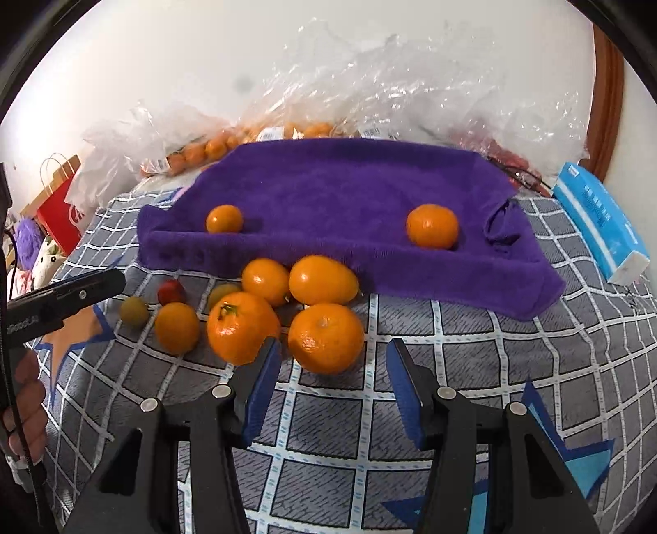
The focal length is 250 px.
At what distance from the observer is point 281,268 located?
6.34 inches

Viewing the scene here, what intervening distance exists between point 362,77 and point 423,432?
0.409 meters

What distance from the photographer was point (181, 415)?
6.3 cm

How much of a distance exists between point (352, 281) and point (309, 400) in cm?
7.4

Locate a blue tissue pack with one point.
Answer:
(600, 222)

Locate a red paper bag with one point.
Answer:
[58,214]

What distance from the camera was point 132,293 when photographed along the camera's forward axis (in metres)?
0.182

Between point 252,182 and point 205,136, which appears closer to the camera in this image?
point 252,182

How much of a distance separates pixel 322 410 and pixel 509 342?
0.124 meters

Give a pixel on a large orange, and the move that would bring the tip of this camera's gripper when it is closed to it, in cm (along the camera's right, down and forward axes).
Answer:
(327, 339), offset (-0.4, -0.7, -0.5)

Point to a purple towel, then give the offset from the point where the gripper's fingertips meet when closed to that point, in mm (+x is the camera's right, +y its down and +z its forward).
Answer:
(349, 189), offset (16, -133, 130)

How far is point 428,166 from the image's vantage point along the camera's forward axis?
27.4 centimetres

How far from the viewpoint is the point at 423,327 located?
151 millimetres

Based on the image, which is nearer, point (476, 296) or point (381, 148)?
point (476, 296)

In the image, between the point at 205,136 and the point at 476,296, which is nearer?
the point at 476,296

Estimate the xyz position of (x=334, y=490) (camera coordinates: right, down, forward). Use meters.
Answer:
(0.000, 0.102, 0.091)

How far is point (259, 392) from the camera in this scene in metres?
0.079

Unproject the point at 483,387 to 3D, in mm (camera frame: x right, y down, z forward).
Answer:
(87, 63, 119)

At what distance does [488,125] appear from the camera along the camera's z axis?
0.229m

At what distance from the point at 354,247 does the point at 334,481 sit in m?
0.132

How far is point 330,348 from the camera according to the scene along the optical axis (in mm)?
123
